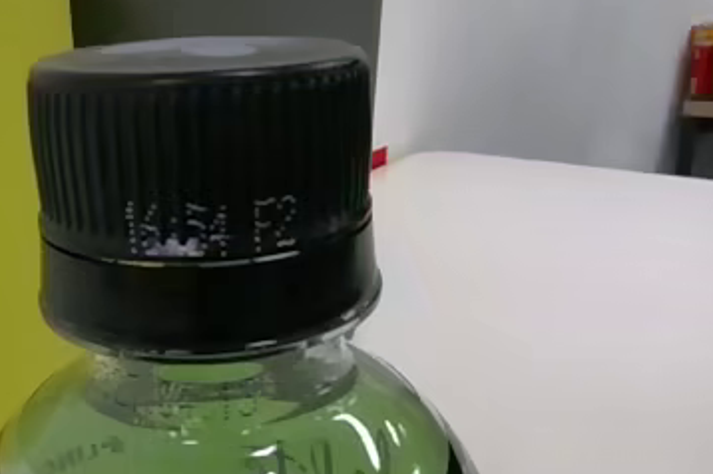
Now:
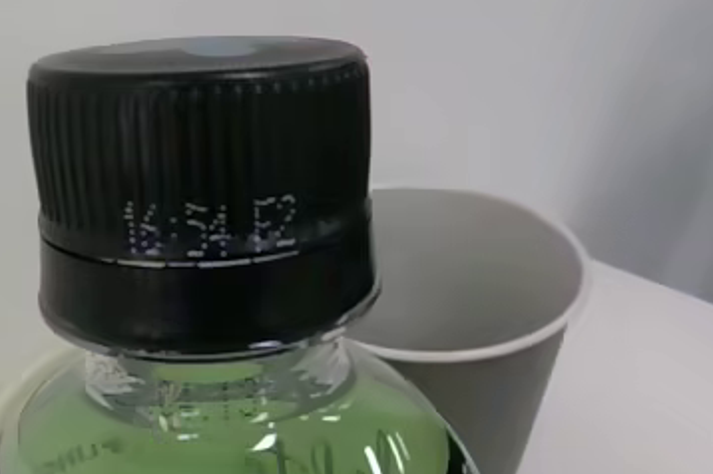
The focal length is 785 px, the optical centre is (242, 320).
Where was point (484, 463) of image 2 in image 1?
hidden
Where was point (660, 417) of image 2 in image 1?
[546, 238]
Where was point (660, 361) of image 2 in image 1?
[540, 203]
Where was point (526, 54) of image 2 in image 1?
out of view
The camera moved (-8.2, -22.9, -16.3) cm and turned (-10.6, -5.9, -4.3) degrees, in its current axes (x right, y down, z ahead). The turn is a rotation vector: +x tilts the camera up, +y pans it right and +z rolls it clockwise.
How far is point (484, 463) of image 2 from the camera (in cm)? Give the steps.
Same point in image 1: hidden, so can't triangulate
Depth by eye: about 50.4 cm
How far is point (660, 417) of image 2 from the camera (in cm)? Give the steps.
Same point in image 1: (546, 238)
Lens distortion: small
With the camera's turn undone = (546, 238) rotated by (10.6, 5.9, 4.3) degrees = (668, 107)
Shift in y = 107 - 417 = -310 px
Pixels from centre = 107 - 320 = -213 px
Depth = (focal length * move down - pixels from centre * move ahead) / shift = (785 * (-22.9) - (-213) * (-16.3)) / (-310) = (-17976.5 - 3471.9) / (-310) = -21448.4 / (-310) = 69.2 cm
